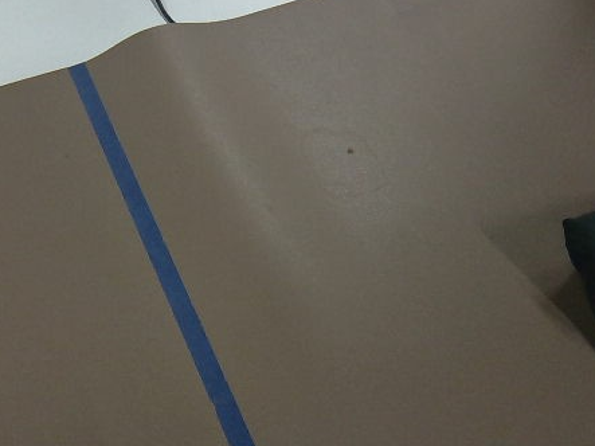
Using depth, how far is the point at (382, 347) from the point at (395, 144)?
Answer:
About 12.0 centimeters
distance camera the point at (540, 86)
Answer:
About 39.4 centimeters
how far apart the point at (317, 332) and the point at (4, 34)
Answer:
About 37.9 centimeters
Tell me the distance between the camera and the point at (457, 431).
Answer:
About 28.6 centimeters
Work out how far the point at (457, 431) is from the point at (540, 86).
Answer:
About 22.1 centimeters
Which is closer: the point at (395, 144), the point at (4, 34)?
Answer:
The point at (395, 144)
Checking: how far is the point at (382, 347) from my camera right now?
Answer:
About 30.0 centimeters
